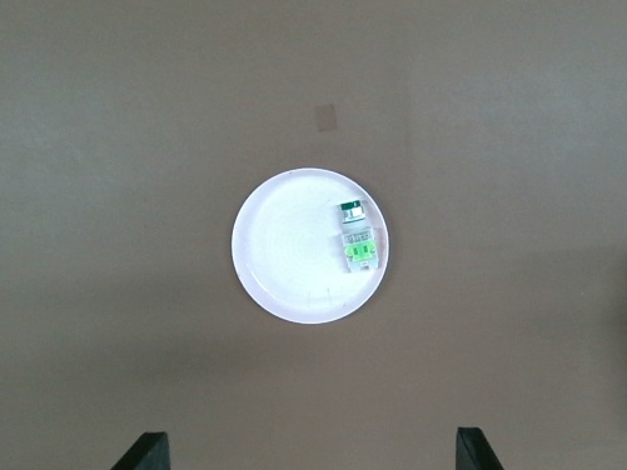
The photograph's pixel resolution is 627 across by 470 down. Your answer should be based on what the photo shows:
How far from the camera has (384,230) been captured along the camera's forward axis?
0.564 m

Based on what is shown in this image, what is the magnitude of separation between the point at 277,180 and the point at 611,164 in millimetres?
396

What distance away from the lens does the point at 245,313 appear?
23.61 inches

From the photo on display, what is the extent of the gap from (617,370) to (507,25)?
442mm

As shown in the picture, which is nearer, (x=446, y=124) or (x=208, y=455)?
(x=446, y=124)

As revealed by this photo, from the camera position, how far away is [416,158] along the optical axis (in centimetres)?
56.9

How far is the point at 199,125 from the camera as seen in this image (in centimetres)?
58.2

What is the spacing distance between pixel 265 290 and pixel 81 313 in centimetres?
23.2

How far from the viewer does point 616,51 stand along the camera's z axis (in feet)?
1.780

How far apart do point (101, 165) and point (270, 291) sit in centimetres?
24.9

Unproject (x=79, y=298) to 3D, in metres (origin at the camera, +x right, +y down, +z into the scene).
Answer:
(-0.287, 0.078, 0.612)

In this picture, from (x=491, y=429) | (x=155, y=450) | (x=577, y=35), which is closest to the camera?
(x=155, y=450)

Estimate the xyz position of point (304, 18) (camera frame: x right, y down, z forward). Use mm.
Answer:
(-9, -247, 563)

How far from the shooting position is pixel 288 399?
60.7cm

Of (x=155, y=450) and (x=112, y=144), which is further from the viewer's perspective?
(x=112, y=144)

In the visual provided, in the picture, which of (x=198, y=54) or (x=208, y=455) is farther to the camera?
(x=208, y=455)

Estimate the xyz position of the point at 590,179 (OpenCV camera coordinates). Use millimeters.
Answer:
(330, -67, 557)

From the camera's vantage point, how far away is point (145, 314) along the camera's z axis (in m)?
0.608

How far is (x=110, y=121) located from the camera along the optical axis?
58.8 centimetres

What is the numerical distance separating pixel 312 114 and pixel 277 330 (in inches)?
10.38

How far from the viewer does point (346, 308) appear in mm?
582

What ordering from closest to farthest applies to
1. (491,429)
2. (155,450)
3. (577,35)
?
(155,450)
(577,35)
(491,429)

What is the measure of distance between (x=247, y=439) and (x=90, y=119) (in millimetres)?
435
